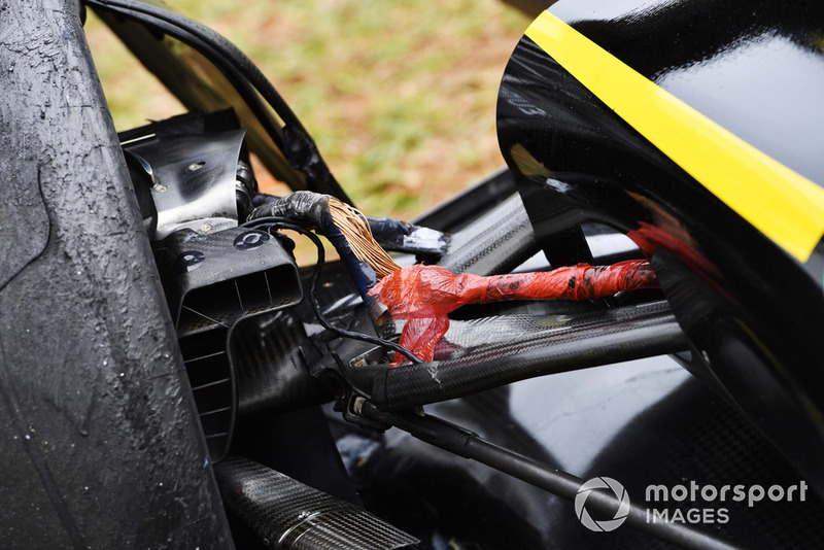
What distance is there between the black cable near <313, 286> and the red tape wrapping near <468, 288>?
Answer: 5.5 inches.
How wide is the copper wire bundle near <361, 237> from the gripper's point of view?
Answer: 1.0 inches.
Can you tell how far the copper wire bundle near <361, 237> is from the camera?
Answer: 44.0 inches.
